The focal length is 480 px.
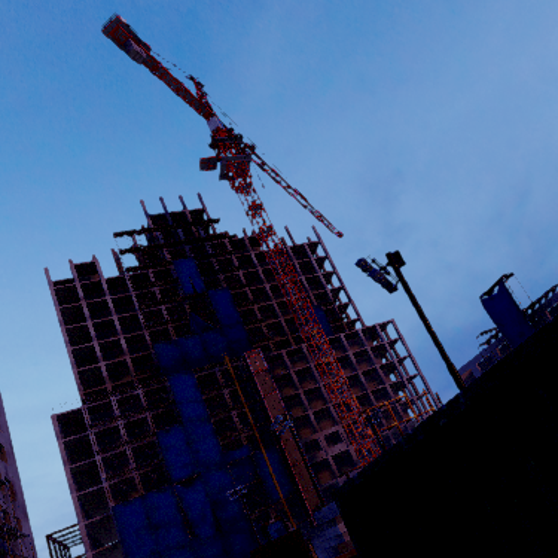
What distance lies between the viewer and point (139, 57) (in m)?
81.7

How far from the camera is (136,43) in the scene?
269 ft

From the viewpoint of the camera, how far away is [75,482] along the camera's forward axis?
68935 millimetres

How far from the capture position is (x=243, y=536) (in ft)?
207

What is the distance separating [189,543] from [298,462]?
18720 millimetres

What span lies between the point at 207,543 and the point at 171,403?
21515mm

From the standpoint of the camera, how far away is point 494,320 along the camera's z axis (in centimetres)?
4573

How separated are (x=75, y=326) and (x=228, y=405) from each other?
2907 centimetres

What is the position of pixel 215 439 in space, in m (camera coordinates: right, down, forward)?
(-9.34, 24.68, 70.41)

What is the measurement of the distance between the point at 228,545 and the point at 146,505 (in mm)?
12437

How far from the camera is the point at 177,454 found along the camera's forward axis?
224 ft

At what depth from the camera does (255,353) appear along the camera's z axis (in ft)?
259

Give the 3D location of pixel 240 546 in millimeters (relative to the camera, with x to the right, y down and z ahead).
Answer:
(-5291, 37448, 62250)

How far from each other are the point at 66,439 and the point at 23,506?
54.2 ft

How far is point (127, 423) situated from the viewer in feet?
237

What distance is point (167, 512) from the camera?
63424 millimetres

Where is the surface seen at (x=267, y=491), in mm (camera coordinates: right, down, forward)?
(-1628, 31862, 67189)
